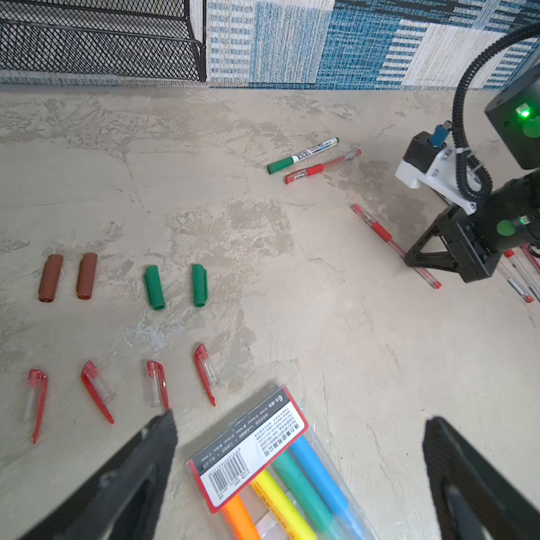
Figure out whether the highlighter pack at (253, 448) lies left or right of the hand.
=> Left.
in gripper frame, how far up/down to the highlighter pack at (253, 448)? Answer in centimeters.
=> 14.7 cm down.
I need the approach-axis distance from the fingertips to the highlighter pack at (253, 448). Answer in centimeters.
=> 9.3 cm.
